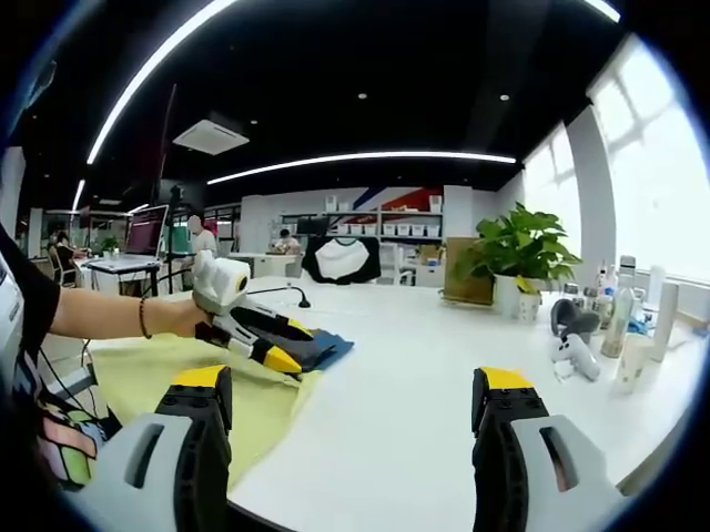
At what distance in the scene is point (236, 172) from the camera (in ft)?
14.60

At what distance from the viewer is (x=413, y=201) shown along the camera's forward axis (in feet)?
16.86

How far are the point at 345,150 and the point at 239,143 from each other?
1.85m

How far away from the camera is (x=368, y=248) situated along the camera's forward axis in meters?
1.36

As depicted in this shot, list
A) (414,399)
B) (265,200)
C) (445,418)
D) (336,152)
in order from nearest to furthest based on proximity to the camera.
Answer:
(445,418) → (414,399) → (336,152) → (265,200)

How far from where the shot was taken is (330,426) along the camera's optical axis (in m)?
0.21

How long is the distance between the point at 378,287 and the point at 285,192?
5.34 metres

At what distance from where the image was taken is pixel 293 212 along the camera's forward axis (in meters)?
5.71

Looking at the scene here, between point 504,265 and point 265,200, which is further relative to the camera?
point 265,200

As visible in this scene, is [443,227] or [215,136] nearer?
[215,136]

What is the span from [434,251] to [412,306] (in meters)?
2.53

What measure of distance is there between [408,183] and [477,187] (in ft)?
5.56

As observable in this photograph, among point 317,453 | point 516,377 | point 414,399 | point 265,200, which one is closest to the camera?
point 516,377

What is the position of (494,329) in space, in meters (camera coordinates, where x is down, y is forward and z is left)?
(0.167, 0.510, -0.366)

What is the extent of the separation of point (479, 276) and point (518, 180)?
4.20m

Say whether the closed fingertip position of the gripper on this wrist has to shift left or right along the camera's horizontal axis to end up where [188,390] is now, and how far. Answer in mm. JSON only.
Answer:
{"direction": "left", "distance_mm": 82}

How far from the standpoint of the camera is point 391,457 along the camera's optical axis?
6.40 inches

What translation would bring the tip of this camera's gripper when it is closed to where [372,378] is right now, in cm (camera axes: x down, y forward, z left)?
(11.3, 19.2, -1.8)

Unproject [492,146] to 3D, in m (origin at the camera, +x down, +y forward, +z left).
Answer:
(-1.959, 3.000, -2.298)

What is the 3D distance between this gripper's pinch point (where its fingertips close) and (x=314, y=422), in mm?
155

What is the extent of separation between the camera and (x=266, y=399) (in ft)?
0.80

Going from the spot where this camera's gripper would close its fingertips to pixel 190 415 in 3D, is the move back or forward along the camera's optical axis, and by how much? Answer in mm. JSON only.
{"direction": "back", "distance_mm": 70}

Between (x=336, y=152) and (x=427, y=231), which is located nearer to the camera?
(x=336, y=152)

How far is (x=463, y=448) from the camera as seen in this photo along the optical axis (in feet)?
0.53

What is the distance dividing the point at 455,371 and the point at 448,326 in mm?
249

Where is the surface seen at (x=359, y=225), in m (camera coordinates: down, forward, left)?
(-0.935, 5.432, -0.172)

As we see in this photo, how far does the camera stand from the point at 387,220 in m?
5.26
